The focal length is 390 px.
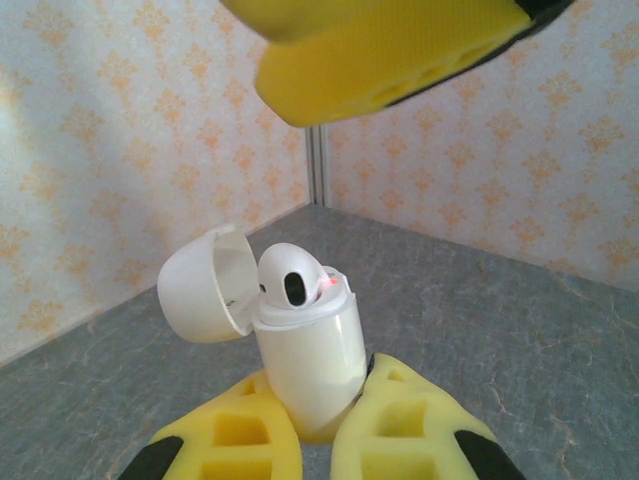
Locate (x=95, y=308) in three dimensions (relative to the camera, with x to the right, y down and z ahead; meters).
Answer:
(-0.355, 0.109, 0.631)

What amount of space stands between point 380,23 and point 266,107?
2.507 feet

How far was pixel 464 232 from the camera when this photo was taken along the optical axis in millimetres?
800

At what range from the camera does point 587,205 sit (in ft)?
2.110

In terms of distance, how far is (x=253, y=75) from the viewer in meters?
0.763

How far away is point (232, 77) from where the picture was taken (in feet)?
2.380

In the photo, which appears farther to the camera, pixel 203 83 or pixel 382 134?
pixel 382 134

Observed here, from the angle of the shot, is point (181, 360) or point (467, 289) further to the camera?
point (467, 289)

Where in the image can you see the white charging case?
(315, 351)

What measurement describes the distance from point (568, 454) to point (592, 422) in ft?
0.185

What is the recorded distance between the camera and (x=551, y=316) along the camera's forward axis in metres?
0.563

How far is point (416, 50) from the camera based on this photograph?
0.286 ft

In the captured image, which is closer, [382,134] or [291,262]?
[291,262]

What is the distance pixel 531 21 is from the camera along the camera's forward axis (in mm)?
90

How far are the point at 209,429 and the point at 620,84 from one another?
0.717 m

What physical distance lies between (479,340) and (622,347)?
178 mm

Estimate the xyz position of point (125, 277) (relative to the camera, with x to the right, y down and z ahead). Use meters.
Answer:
(-0.320, 0.062, 0.661)

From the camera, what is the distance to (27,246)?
1.759 feet
